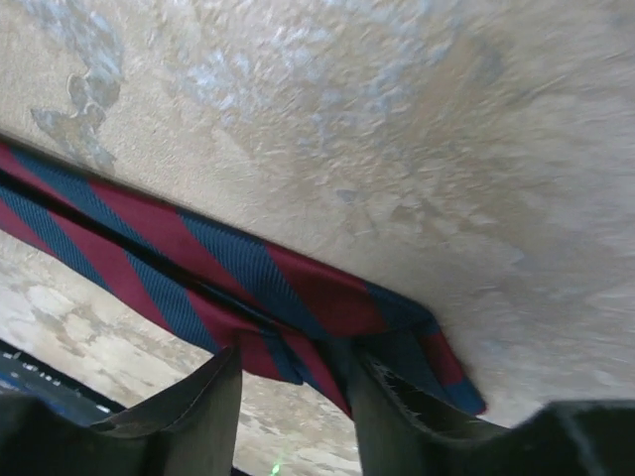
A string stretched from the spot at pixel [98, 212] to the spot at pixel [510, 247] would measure 126 mm.
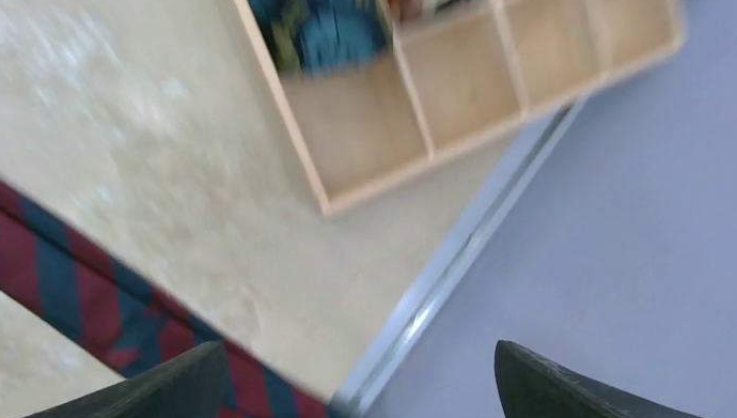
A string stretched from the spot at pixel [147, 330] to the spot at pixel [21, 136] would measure 136 mm.
